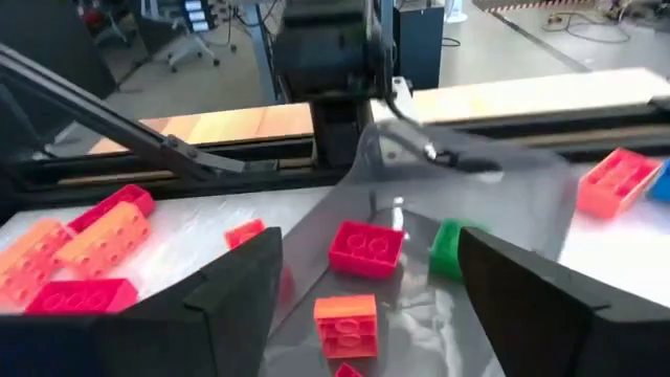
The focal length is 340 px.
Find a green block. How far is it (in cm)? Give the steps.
Position in the image: (448, 247)
Opposite edges: (441, 275), (463, 220)
Apparent size = √((463 - 441)² + (275 - 220)²) = 59 px
Real size ≈ 4.5 cm
Distance from the camera = focal length · real size / apparent size = 340 · 4.5 / 59 = 25.9 cm
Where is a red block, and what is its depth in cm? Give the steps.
Position in the image: (366, 249)
Opposite edges: (332, 244), (398, 256)
Apparent size = √((398 - 332)² + (256 - 244)²) = 67 px
Real size ≈ 4.6 cm
Distance from the camera = focal length · real size / apparent size = 340 · 4.6 / 67 = 23.3 cm
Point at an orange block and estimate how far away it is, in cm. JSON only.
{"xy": [345, 319], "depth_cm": 17.5}
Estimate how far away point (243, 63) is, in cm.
290.3
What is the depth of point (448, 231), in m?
0.247
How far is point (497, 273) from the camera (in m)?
0.083
